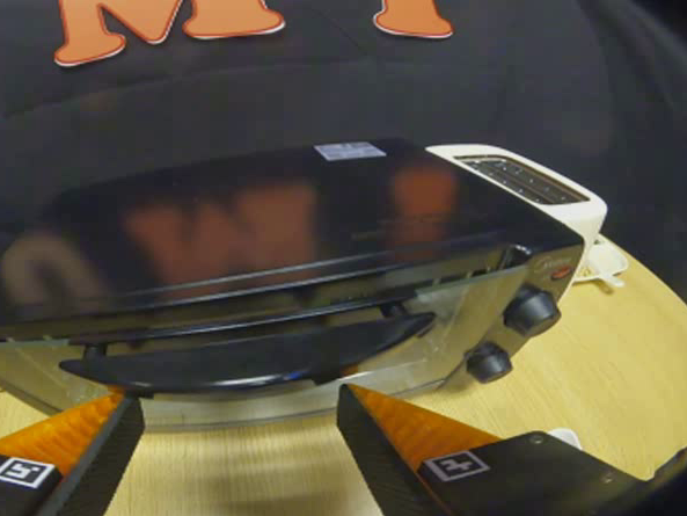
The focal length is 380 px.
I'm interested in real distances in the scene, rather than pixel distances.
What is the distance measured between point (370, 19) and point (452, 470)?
28.18 inches

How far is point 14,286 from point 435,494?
0.23m

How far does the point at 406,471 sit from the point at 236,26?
674 mm

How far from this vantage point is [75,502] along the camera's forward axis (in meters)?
0.06

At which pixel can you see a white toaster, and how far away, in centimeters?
(547, 187), 37.6 centimeters

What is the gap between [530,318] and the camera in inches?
8.23

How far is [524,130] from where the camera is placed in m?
0.77

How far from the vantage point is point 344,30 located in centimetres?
55.3

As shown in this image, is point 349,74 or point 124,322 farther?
point 349,74

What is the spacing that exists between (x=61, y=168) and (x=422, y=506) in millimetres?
778

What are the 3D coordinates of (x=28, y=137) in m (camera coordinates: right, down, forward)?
(-0.564, -0.274, 0.491)

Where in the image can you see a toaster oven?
(273,284)

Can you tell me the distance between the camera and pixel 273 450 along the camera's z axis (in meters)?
0.27

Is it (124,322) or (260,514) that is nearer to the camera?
(124,322)

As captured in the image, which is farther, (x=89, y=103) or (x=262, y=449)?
(x=89, y=103)

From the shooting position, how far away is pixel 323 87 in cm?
61.4

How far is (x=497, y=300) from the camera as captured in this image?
21.0 cm

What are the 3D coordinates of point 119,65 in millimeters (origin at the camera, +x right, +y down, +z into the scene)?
(-346, -383, 478)

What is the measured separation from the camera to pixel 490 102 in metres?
0.71
